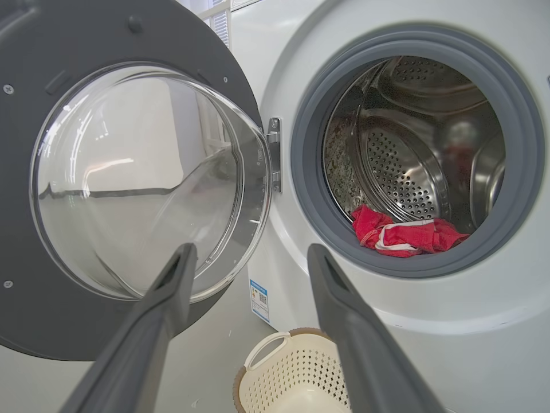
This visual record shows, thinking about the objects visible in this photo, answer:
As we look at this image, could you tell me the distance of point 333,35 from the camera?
414 mm

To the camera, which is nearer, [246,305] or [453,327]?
[453,327]

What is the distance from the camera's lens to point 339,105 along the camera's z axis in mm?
534

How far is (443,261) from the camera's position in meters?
0.387

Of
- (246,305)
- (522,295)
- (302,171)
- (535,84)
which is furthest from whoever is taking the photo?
(246,305)

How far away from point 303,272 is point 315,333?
123 millimetres

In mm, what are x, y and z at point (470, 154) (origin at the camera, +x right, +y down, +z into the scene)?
(415, -111, 651)

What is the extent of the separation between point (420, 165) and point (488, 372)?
48.8 cm

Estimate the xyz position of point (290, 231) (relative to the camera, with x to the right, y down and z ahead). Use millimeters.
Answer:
(30, 51, 581)

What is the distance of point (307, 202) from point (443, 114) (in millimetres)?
390

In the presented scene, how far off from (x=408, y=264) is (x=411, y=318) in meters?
0.089

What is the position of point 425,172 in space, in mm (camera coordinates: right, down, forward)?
(363, -80, 729)

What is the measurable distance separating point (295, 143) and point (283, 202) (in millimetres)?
121

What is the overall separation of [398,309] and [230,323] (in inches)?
18.95

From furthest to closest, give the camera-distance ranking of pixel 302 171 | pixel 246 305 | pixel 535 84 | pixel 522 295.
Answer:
pixel 246 305
pixel 302 171
pixel 522 295
pixel 535 84

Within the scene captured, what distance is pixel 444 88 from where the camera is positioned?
657 millimetres

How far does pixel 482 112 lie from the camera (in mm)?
617

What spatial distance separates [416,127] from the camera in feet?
2.358

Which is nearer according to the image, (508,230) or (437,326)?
(508,230)

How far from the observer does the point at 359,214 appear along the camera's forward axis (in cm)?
54.3

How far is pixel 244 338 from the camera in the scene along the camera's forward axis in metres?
0.718

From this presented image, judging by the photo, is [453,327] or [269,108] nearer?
[453,327]

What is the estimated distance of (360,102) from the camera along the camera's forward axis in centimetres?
78.2
